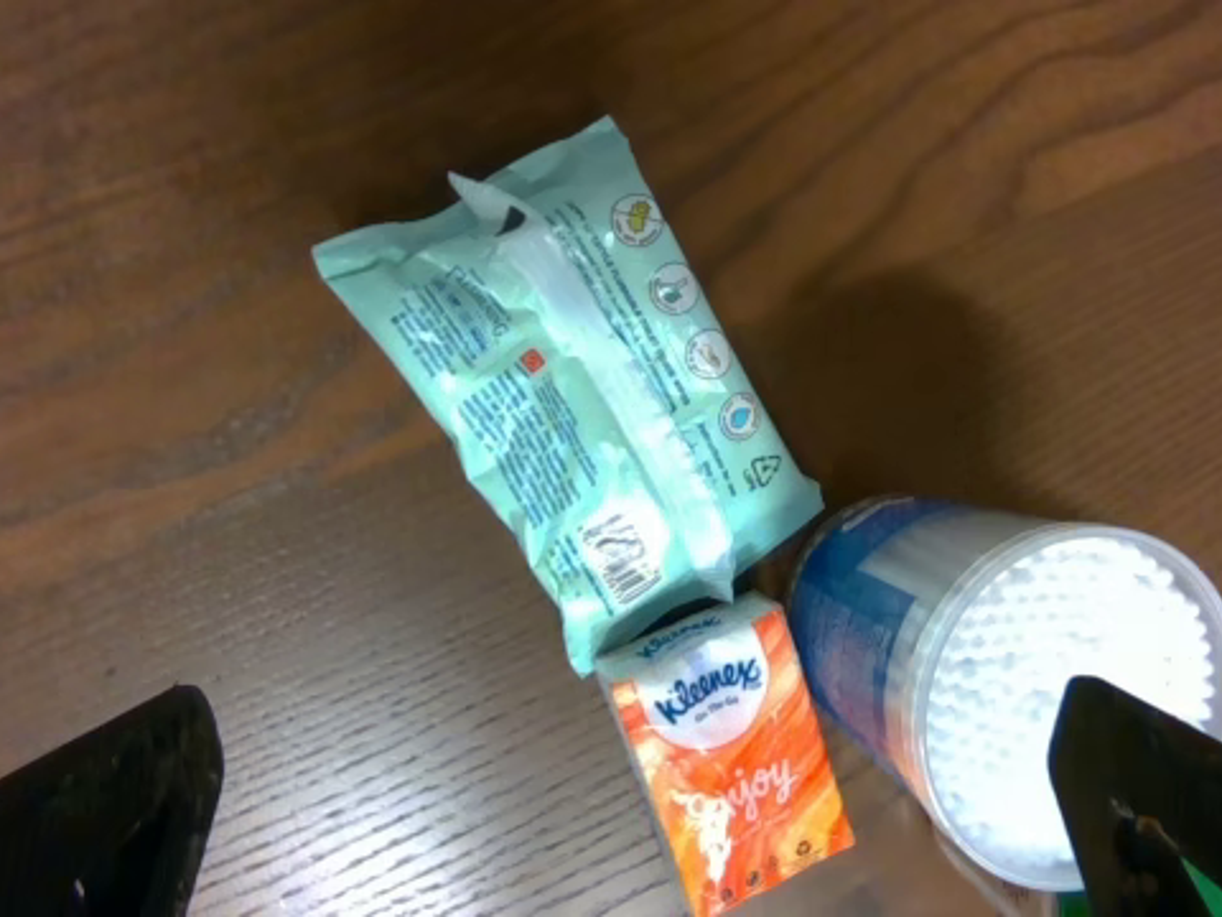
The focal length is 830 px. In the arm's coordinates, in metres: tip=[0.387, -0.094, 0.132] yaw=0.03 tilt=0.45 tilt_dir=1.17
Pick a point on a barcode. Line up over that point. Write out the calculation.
Barcode: at (614, 546)
Where the gripper would land: (528, 578)
Gap right in the image ≈ 0.022 m
Gap up in the image ≈ 0.008 m
Image right, in the arm's axes = (cos(yaw), sin(yaw)) = (cos(0.03), sin(0.03)) = (1.000, 0.030)
Image up, in the arm's axes = (-sin(yaw), cos(yaw)) = (-0.030, 1.000)
Move = gap right · image right + gap up · image up = 0.022 · (1.000, 0.030) + 0.008 · (-0.030, 1.000) = (0.022, 0.009) m
Target = tip + move = (0.387, -0.094) + (0.022, 0.009) = (0.409, -0.085) m
Distance to move = √(0.022² + 0.009²) = 0.024 m
Lined up before the move (within 0.02 m)? 0.024 ≥ 0.02, so no
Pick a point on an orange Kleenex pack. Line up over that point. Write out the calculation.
Orange Kleenex pack: at (706, 678)
Where the gripper would land: (528, 578)
Gap right in the image ≈ 0.045 m
Gap up in the image ≈ -0.025 m
Image right, in the arm's axes = (cos(yaw), sin(yaw)) = (cos(0.03), sin(0.03)) = (1.000, 0.030)
Image up, in the arm's axes = (-sin(yaw), cos(yaw)) = (-0.030, 1.000)
Move = gap right · image right + gap up · image up = 0.045 · (1.000, 0.030) + (-0.025) · (-0.030, 1.000) = (0.046, -0.024) m
Target = tip + move = (0.387, -0.094) + (0.046, -0.024) = (0.433, -0.118) m
Distance to move = √(0.046² + (-0.024)²) = 0.052 m
Lined up before the move (within 0.02 m)? 0.052 ≥ 0.02, so no
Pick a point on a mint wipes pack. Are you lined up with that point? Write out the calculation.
Mint wipes pack: at (523, 296)
Where the gripper would land: (528, 578)
Gap right in the image ≈ -0.003 m
Gap up in the image ≈ 0.071 m
Image right, in the arm's axes = (cos(yaw), sin(yaw)) = (cos(0.03), sin(0.03)) = (1.000, 0.030)
Image up, in the arm's axes = (-sin(yaw), cos(yaw)) = (-0.030, 1.000)
Move = gap right · image right + gap up · image up = -0.003 · (1.000, 0.030) + 0.071 · (-0.030, 1.000) = (-0.005, 0.071) m
Target = tip + move = (0.387, -0.094) + (-0.005, 0.071) = (0.382, -0.023) m
Distance to move = √((-0.005)² + 0.071²) = 0.071 m
Lined up (within 0.02 m)? 0.071 ≥ 0.02, so no
